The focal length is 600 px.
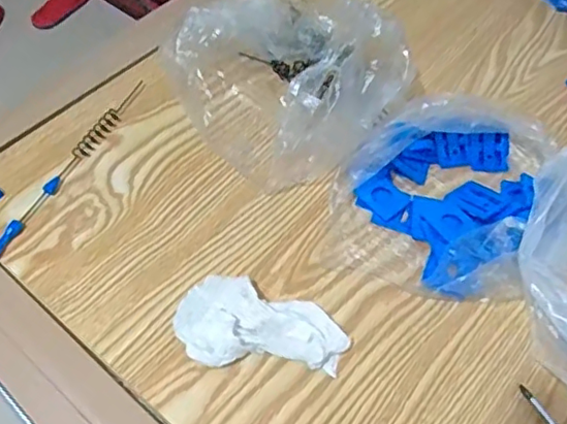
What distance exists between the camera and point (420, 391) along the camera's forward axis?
43.0cm

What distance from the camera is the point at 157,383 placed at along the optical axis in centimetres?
42.1

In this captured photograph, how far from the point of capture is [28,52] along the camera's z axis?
1989 mm

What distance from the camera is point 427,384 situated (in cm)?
43.3

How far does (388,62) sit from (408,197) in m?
0.117

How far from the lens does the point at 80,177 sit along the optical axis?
1.697ft

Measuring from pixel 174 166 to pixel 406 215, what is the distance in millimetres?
206

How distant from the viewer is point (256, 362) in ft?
1.418

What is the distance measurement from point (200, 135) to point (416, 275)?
229mm

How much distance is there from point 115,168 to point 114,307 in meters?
0.135

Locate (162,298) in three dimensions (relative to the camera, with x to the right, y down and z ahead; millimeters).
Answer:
(-92, 66, 458)

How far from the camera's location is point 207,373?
16.75 inches

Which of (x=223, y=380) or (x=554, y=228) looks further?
(x=554, y=228)

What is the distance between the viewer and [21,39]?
1.965 m

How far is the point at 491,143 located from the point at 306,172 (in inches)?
6.81

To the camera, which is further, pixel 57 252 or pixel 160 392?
pixel 57 252

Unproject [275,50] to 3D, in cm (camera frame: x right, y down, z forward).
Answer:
(-0.8, -16.1, 59.9)

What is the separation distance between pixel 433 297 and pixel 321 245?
9.6 centimetres

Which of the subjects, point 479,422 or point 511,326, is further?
point 511,326

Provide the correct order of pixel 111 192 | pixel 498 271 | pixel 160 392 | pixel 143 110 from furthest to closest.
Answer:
pixel 143 110
pixel 111 192
pixel 498 271
pixel 160 392

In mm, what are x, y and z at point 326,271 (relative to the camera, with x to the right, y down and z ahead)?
(34, 47, 480)

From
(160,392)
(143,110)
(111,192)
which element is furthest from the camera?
(143,110)

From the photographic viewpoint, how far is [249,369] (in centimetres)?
43.0
